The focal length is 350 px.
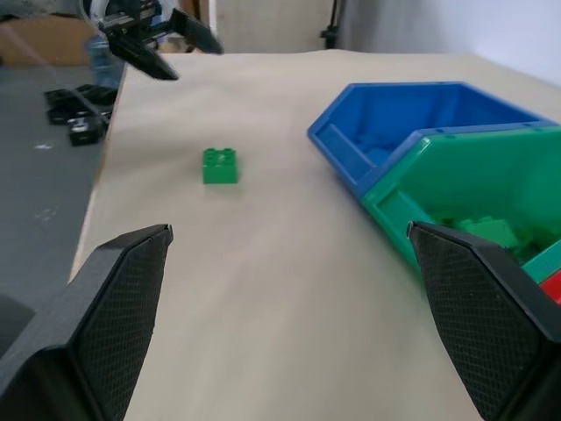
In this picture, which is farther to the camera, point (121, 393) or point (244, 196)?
point (244, 196)

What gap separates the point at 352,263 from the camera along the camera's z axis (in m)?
0.239

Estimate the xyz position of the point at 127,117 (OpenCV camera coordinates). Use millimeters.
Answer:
(-173, -105, 404)

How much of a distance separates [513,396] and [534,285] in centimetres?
2.0

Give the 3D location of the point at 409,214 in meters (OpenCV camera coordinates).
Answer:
(0.087, 0.004, 0.225)

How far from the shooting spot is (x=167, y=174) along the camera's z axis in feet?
1.036

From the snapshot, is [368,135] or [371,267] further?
[368,135]

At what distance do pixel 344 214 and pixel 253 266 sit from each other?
0.304ft

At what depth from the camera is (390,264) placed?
0.786 ft

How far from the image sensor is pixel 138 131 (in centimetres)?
37.9

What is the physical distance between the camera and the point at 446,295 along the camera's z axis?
81 millimetres

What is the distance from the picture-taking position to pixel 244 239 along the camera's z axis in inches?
9.97

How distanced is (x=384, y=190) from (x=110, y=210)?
0.208m

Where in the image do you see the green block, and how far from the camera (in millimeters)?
(219, 167), 301 millimeters

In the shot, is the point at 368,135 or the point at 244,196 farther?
the point at 368,135

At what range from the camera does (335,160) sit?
29.4cm

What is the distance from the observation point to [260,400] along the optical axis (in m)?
0.163

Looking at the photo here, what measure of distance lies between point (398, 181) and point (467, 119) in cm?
16.9
